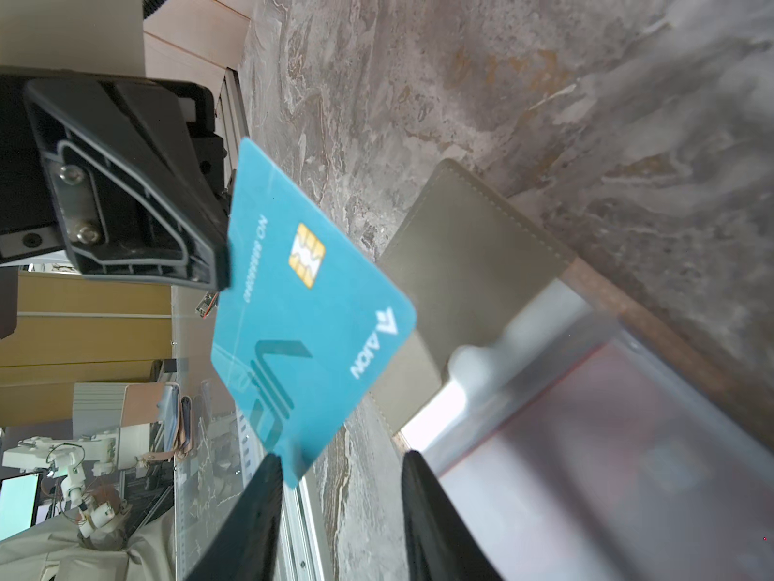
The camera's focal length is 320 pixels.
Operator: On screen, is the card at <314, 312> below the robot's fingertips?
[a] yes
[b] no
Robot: b
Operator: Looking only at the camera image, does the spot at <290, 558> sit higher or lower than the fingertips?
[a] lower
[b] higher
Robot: a
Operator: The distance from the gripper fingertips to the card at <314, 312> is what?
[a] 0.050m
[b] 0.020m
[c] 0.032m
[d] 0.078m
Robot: a
